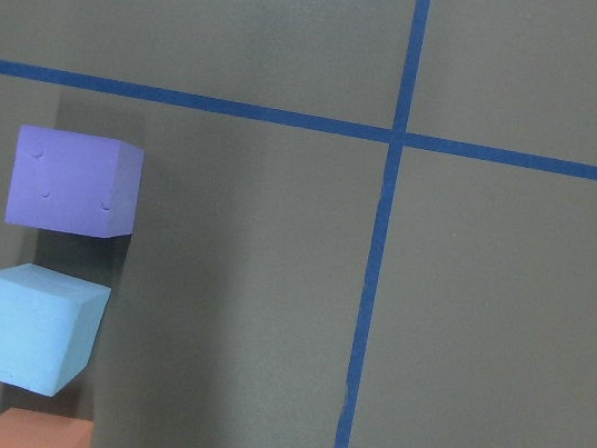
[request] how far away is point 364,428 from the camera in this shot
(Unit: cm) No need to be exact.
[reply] That's 38 cm.
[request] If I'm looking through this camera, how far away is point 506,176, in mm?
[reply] 376 mm from the camera.
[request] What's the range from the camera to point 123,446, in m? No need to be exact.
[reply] Looks like 0.37 m.
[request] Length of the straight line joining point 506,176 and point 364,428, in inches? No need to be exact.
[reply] I'd say 8 in.
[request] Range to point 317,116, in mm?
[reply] Around 367 mm.
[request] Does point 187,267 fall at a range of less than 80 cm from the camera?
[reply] Yes.
